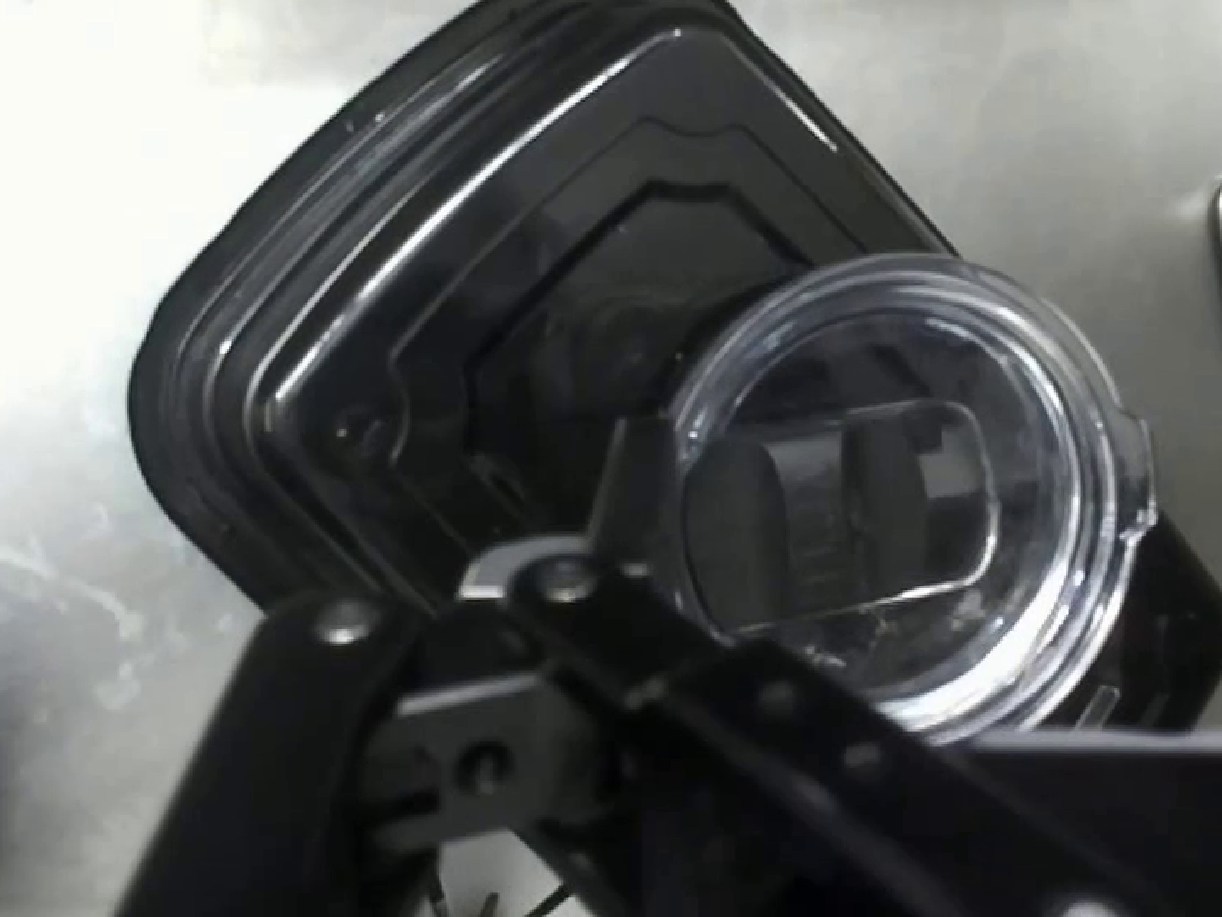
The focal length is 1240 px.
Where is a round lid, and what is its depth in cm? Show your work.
Position in the image: (916, 456)
Edge pixels: (694, 368), (1120, 587)
Size in pixels = sqrt((1120 - 694)^2 + (587 - 368)^2) = 479 px
Actual size ≈ 8.7 cm
Distance = focal length * actual size / size in pixels = 1240 * 8.7 / 479 = 22.5 cm
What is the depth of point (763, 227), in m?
0.22
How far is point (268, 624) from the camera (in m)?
0.11
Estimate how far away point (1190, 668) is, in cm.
26.0
